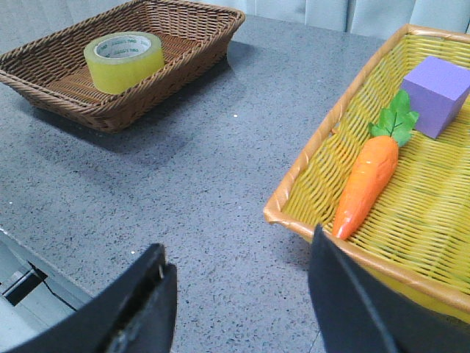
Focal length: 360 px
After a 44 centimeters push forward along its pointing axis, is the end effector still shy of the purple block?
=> No
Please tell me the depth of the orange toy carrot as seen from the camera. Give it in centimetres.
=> 34.3
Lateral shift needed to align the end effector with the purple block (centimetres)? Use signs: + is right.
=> 21.4
